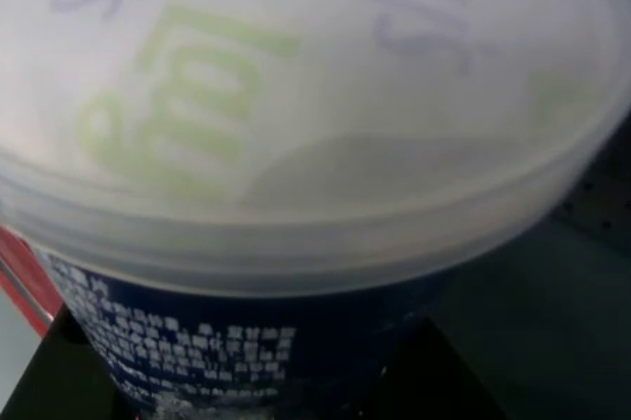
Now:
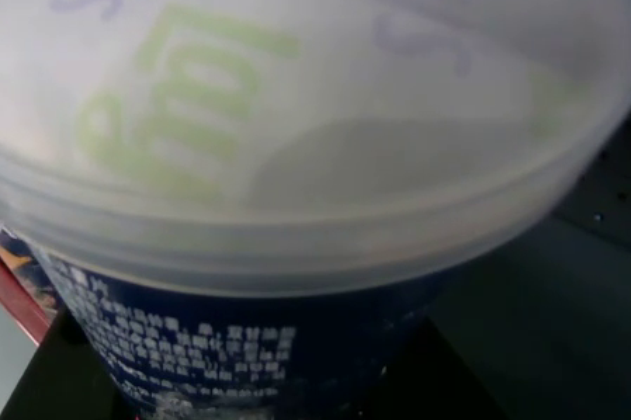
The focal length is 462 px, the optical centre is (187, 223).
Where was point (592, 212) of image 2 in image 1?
[598, 220]
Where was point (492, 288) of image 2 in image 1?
[498, 288]
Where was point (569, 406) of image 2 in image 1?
[569, 403]
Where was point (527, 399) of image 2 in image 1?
[528, 394]
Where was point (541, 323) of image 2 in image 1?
[544, 324]
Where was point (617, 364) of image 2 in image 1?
[617, 365]
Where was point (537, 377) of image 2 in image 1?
[538, 374]
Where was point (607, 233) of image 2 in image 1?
[612, 241]
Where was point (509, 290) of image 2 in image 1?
[514, 290]
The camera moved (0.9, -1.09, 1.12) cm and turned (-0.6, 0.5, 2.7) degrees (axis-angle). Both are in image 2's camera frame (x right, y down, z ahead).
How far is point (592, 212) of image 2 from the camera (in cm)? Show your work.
In image 1: (598, 220)
Lens distortion: small
Corrected for the turn = (598, 220) rotated by (0.6, -0.5, -2.7) degrees = (590, 196)
Parallax in y = 196 - 212 = -16 px
Pixels from centre = 196 - 223 = -27 px
Depth = (focal length * move down - pixels from centre * move ahead) / parallax = (462 * (-1.09) - (-27) * 1.12) / (-16) = (-503.58 - (-30.24)) / (-16) = -473.34 / (-16) = 29.6 cm
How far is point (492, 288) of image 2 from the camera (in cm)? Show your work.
In image 1: (498, 288)
Lens distortion: small
Corrected for the turn = (498, 288) rotated by (0.6, -0.5, -2.7) degrees = (494, 268)
Parallax in y = 268 - 288 = -20 px
Pixels from centre = 268 - 223 = 45 px
Depth = (focal length * move down - pixels from centre * move ahead) / parallax = (462 * (-1.09) - 45 * 1.12) / (-20) = (-503.58 - 50.4) / (-20) = -553.98 / (-20) = 27.7 cm
